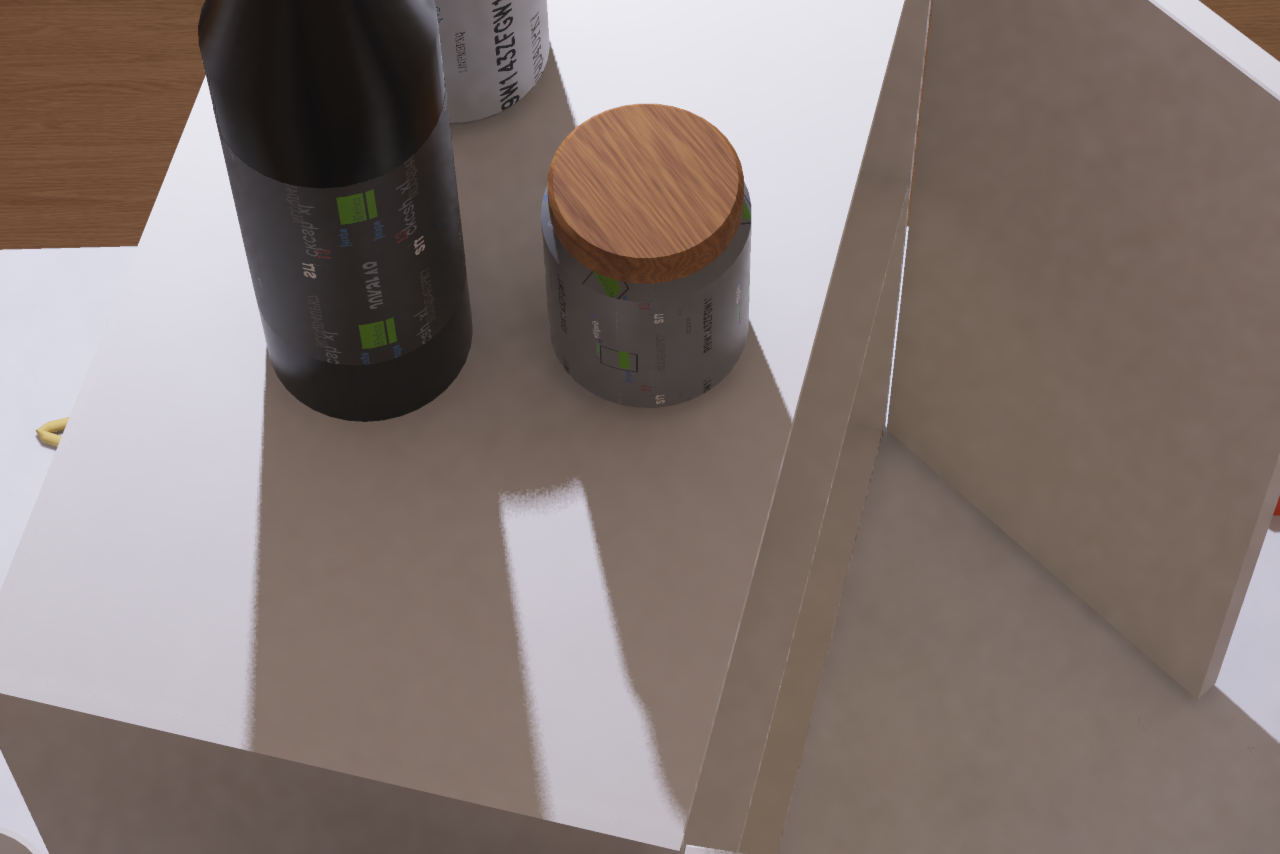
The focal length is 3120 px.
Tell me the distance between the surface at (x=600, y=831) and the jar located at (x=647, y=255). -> Straight line: 0.19 meters.
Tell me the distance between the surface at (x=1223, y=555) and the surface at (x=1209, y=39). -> Straight line: 0.34 meters.
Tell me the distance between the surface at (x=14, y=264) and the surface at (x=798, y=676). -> Straight line: 0.50 meters.
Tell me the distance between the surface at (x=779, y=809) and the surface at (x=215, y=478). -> Straight line: 0.52 meters.
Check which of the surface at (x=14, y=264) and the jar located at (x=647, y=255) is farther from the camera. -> The surface at (x=14, y=264), it's more distant.
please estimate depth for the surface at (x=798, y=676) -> Roughly 1.60 meters.
